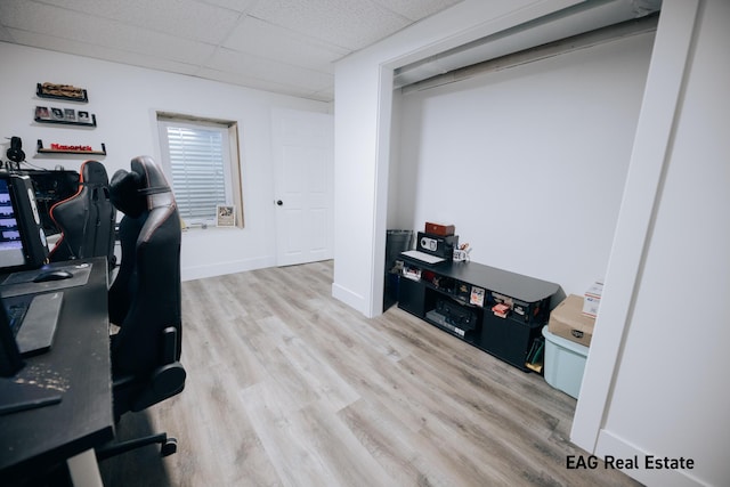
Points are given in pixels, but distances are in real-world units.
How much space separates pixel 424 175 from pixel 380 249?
111 centimetres

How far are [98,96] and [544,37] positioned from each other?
400cm

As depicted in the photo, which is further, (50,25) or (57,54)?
(57,54)

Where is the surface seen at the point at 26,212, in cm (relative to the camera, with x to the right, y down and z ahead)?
(-149, -14, 131)

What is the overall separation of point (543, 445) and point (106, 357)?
1.93 meters

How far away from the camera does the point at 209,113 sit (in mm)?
3576

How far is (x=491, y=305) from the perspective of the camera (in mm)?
2285

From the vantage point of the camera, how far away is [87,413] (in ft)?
1.91

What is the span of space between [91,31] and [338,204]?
2.38 m

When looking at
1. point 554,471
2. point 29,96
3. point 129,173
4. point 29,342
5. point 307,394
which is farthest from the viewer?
point 29,96

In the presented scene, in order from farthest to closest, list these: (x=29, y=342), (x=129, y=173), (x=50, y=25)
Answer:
1. (x=50, y=25)
2. (x=129, y=173)
3. (x=29, y=342)

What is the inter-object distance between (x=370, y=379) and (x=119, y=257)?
307 cm

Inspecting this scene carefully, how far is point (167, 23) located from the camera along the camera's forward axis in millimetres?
2213

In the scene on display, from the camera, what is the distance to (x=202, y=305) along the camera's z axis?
303 cm

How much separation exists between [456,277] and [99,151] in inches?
145

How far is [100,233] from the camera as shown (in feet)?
8.00

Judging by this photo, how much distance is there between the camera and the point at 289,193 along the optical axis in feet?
13.6

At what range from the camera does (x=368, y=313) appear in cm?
286

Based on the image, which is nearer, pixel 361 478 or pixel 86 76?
pixel 361 478

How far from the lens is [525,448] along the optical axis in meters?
1.52

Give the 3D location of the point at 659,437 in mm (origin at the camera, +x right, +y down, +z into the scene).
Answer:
(1321, 869, 1329)

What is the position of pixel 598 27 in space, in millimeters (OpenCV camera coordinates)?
(1507, -1393, 1917)
